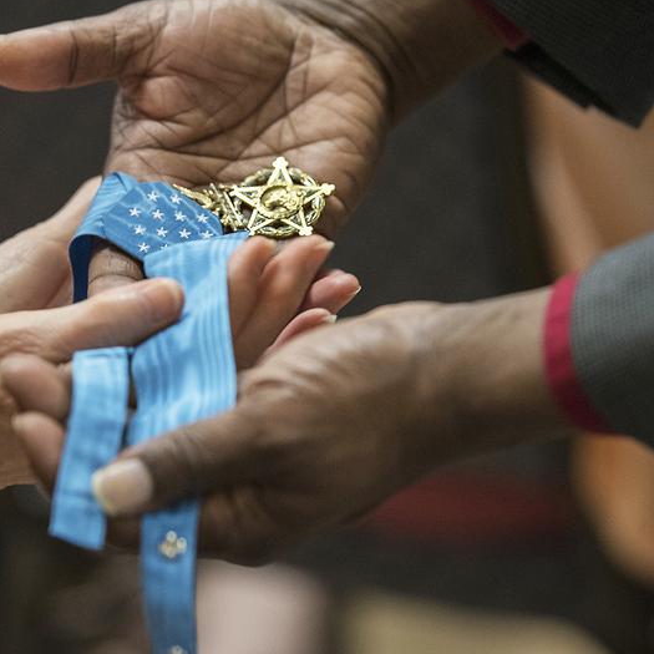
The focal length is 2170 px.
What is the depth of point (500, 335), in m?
0.74
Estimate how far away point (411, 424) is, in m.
0.73
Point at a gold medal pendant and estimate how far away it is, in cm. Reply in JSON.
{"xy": [267, 201], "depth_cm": 91.6}
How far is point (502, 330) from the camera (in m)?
0.74
